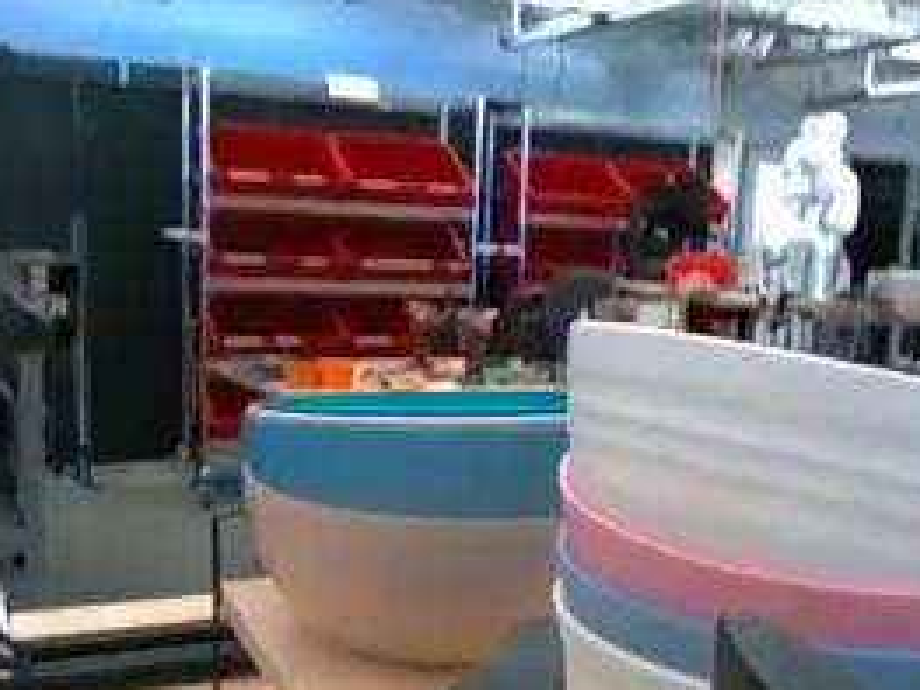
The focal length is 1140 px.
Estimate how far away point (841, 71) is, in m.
5.866
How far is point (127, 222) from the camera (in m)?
4.538
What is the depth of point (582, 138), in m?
5.409
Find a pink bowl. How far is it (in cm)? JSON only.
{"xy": [834, 614], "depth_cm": 21.5}
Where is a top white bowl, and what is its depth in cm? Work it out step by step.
Location: (802, 464)
Edge pixels: (845, 584), (886, 374)
Span in the image = sqrt((886 - 845)^2 + (584 - 374)^2) = 214 px
Physical span: about 4.0 cm
Depth = focal length * physical span / span in the image = 1140 * 4.0 / 214 = 21.3 cm
